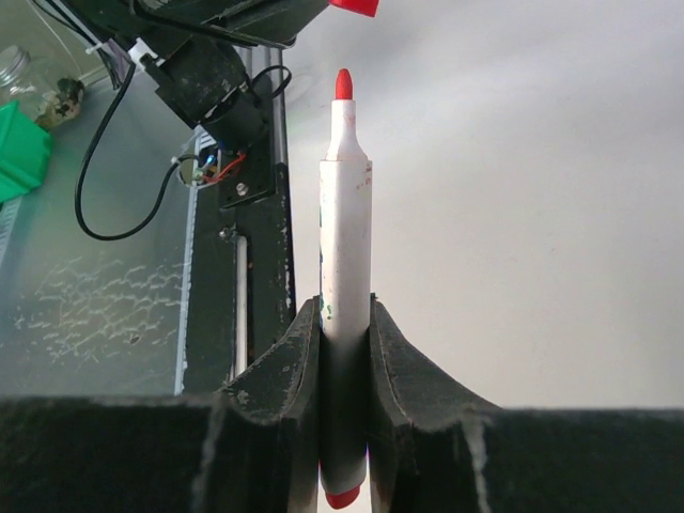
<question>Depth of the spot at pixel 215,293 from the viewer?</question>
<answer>48cm</answer>
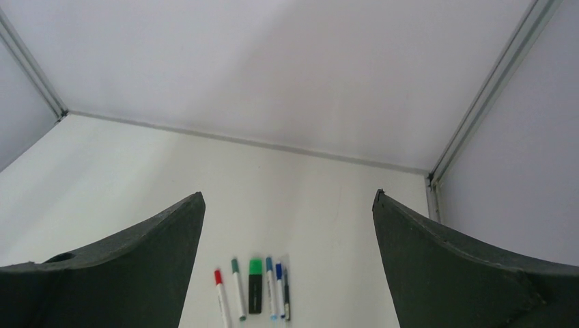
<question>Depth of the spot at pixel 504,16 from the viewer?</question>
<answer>53cm</answer>
